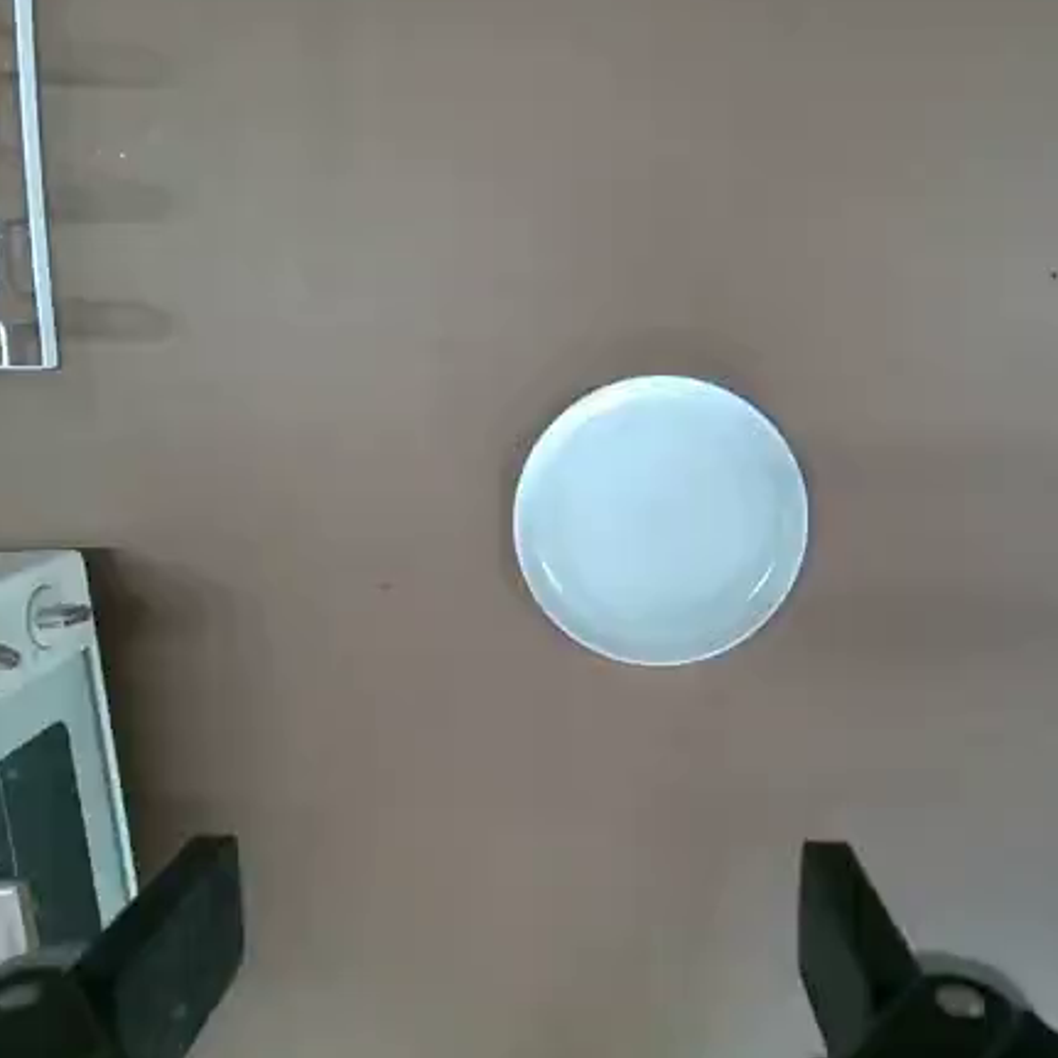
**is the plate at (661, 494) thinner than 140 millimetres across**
nope

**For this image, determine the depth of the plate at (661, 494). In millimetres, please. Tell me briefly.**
I'd estimate 604 millimetres.

